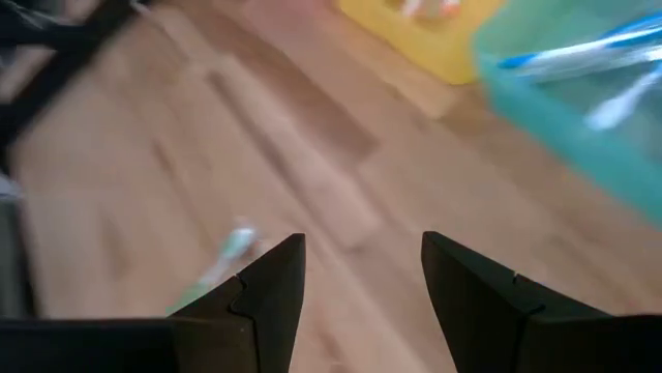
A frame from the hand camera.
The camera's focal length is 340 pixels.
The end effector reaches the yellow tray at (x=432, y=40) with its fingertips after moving 6.9 cm right, 7.1 cm up and 21.1 cm forward.
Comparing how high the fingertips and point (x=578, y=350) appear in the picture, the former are higher.
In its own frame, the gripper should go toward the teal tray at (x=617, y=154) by 13.2 cm right and 1.1 cm up.
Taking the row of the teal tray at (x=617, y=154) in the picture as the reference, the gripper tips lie below it.
